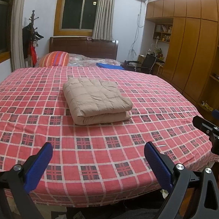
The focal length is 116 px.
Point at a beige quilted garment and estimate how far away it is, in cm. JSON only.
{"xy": [96, 100], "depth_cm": 40.2}
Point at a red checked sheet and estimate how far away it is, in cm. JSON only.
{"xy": [98, 151], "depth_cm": 32.8}
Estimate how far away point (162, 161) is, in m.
0.082
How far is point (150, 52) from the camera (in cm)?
280.4
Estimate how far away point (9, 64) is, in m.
1.480
